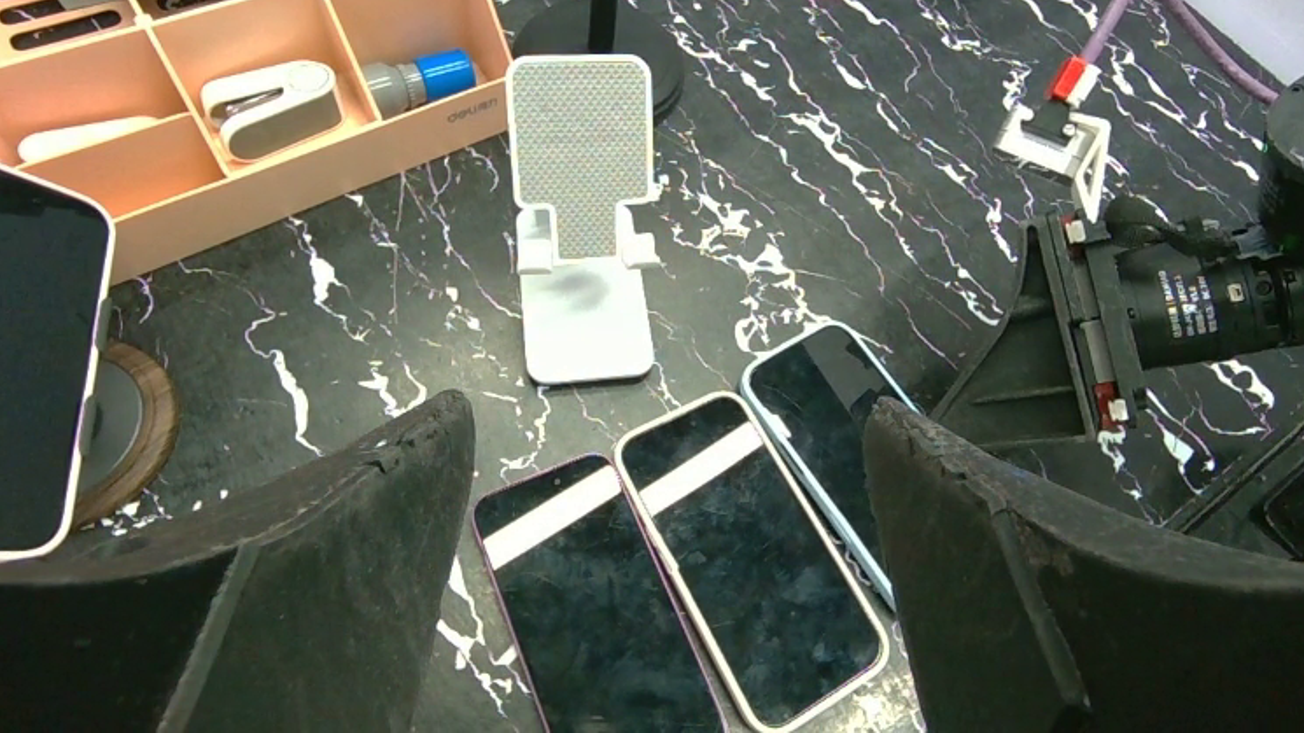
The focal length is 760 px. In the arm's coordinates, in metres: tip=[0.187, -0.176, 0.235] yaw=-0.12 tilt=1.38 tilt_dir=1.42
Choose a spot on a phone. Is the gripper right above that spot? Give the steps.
Phone: pixel (778, 609)
Spot straight below the gripper: (597, 590)
Offset right in the picture ≈ 0.083 m
Offset up in the picture ≈ -0.007 m
Picture right, in the arm's axes = (cos(yaw), sin(yaw)) = (cos(-0.12), sin(-0.12)) = (0.993, -0.120)
Picture up, in the arm's axes = (-sin(yaw), cos(yaw)) = (0.120, 0.993)
Move = offset right × picture right + offset up × picture up = 0.083 × (0.993, -0.120) + (-0.007) × (0.120, 0.993) = (0.082, -0.017) m
New position = tip + move = (0.187, -0.176) + (0.082, -0.017) = (0.269, -0.193) m
Distance to move = √(0.082² + (-0.017)²) = 0.084 m
Lined up (within 0.02 m)? 0.084 ≥ 0.02, so no
